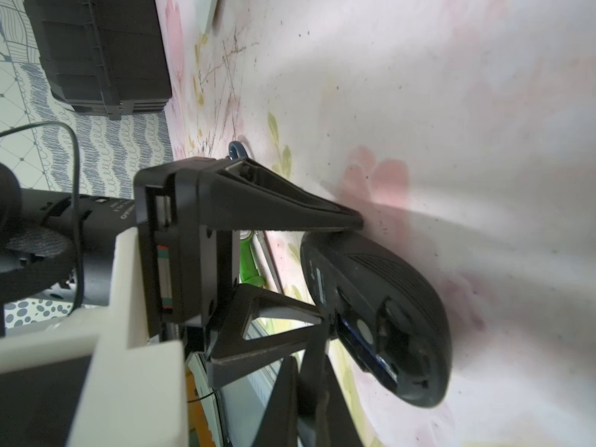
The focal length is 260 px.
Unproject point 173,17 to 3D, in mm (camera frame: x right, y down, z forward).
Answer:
(-189, -292, 397)

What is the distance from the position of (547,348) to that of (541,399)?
0.063 feet

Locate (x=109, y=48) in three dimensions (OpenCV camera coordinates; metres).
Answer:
(-0.323, -0.278, 0.448)

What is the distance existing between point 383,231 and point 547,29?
87mm

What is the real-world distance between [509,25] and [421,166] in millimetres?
48

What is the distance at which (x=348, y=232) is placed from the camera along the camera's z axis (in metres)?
0.134

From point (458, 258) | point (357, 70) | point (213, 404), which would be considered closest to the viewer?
point (458, 258)

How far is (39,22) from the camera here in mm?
403

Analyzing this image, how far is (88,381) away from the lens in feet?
0.195

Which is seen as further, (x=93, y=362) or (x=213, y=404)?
(x=213, y=404)

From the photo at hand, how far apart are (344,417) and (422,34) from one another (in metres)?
0.123

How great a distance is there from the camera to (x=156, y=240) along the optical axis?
0.117m

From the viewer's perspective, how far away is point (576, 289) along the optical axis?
0.076m

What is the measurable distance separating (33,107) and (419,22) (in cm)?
77.5

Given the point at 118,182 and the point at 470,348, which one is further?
the point at 118,182

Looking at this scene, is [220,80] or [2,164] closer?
[2,164]

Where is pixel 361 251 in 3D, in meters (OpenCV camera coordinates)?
(0.029, 0.012, 0.117)

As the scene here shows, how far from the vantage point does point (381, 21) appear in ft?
0.363

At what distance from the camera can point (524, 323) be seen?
0.293 ft

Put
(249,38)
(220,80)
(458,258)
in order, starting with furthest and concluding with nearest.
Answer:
1. (220,80)
2. (249,38)
3. (458,258)

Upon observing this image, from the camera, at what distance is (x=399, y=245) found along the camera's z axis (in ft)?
0.418

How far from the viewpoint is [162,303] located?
0.128 meters
